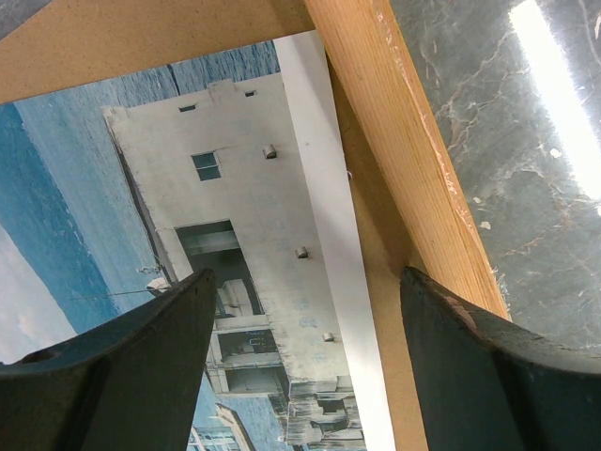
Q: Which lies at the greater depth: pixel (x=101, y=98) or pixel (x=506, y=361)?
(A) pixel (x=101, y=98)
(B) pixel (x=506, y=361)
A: (A)
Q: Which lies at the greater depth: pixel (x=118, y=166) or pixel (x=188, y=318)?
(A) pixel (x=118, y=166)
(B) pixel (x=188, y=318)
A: (A)
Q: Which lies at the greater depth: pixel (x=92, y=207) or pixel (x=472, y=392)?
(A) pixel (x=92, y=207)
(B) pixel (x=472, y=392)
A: (A)
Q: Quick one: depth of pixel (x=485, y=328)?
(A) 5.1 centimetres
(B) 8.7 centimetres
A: (B)
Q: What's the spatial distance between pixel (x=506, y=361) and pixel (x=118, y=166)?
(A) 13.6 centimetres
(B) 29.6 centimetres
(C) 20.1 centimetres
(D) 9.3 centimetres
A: (A)
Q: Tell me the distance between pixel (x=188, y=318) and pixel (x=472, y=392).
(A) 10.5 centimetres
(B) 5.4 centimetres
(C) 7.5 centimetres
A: (C)
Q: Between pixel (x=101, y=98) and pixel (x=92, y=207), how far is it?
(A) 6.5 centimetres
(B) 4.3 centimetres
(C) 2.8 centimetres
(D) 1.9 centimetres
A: (B)
